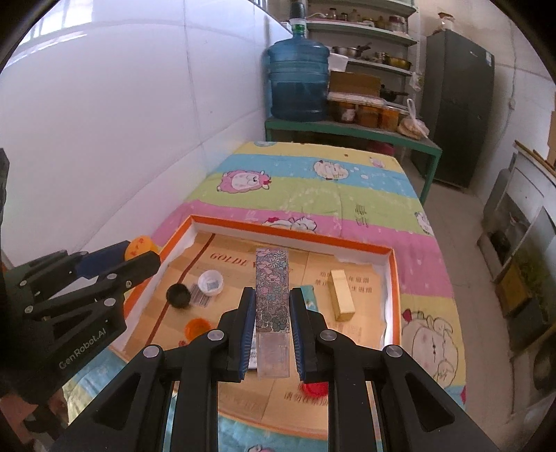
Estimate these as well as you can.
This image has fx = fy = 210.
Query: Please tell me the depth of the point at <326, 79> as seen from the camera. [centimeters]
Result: 72.0
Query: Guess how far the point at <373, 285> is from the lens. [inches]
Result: 9.7
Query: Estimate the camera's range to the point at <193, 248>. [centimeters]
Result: 30.6
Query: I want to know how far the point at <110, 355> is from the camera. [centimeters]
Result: 17.6
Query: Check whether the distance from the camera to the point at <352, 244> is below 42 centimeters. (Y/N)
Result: Y
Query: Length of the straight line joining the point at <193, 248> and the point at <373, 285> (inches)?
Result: 10.1
